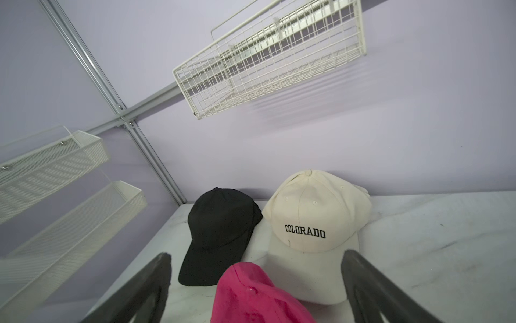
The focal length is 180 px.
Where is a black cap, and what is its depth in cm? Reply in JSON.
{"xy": [224, 216], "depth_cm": 43.4}
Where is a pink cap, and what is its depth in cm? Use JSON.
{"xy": [250, 299], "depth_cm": 26.8}
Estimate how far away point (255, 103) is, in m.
0.458
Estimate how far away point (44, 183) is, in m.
0.400
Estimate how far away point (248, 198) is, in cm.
46.8
